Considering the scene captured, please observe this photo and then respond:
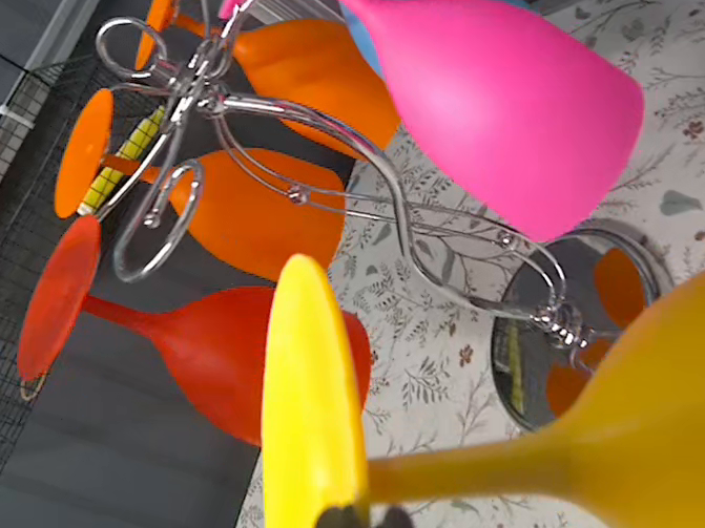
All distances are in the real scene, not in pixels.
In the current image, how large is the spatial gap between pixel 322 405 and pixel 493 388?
18.50 inches

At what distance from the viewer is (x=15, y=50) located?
0.716 meters

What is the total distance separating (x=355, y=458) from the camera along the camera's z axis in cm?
9.8

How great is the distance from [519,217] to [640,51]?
0.332 meters

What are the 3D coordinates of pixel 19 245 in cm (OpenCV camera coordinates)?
(-32.7, -2.2, 70.9)

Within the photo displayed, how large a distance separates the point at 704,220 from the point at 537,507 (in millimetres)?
209

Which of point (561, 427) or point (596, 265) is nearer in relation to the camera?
point (561, 427)

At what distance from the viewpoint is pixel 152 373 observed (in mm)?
795

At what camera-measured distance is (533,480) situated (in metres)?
0.128

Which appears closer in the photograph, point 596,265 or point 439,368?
point 596,265

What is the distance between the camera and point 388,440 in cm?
64.7

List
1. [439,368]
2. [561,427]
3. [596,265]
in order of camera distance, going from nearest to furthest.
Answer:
1. [561,427]
2. [596,265]
3. [439,368]

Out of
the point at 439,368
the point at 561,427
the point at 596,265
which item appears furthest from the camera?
the point at 439,368

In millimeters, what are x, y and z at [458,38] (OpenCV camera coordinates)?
(44, -89, 284)

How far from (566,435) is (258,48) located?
358 millimetres

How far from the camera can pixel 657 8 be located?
56.0cm

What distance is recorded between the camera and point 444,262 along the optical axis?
0.671 meters

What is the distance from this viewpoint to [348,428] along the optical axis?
0.331ft

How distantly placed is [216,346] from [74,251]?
0.273 ft

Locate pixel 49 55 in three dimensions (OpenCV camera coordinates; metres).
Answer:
(-0.315, -0.207, 0.719)

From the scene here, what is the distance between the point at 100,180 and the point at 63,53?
0.408 m

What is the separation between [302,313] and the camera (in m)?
0.128
